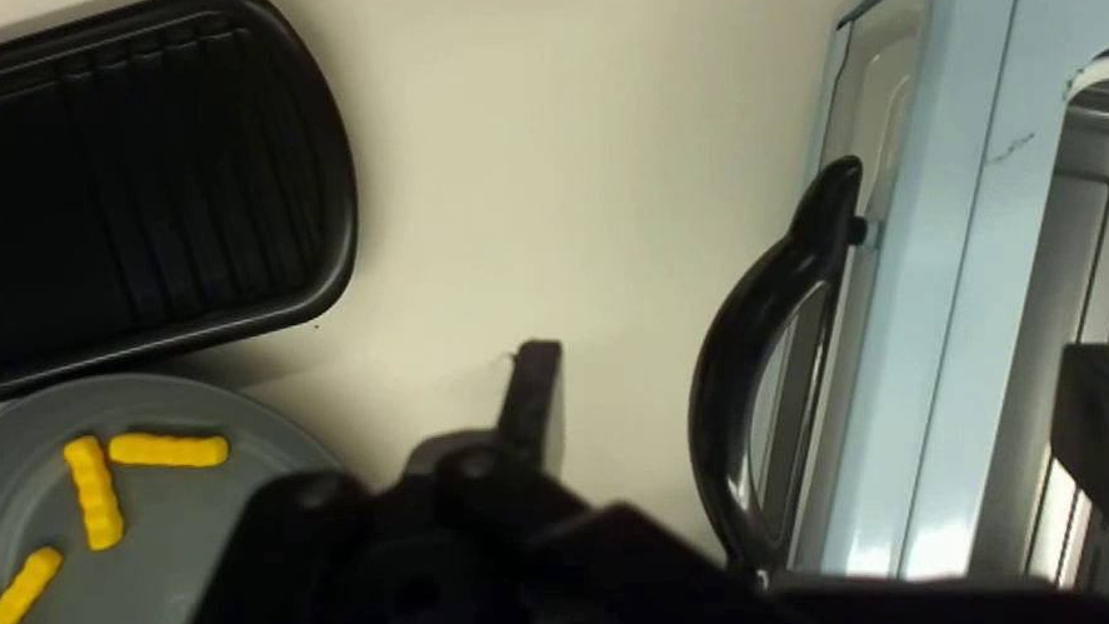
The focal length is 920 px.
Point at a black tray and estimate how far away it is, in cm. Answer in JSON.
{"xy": [93, 185], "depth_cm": 44.1}
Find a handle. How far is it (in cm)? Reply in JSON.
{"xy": [799, 269], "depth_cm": 24.4}
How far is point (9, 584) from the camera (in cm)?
45.1
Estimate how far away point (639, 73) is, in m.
0.42
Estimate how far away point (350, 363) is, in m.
0.45
